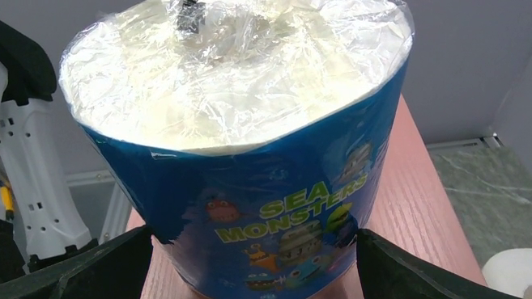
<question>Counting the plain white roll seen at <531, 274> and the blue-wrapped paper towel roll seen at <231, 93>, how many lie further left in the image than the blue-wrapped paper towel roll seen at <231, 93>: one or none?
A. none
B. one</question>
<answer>A</answer>
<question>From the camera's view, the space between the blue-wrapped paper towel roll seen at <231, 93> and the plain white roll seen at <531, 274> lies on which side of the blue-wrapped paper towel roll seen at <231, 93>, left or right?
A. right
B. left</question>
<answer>A</answer>
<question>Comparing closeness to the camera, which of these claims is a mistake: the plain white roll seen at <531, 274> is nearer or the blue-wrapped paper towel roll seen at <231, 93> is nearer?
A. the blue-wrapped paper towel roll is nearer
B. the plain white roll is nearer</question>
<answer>B</answer>
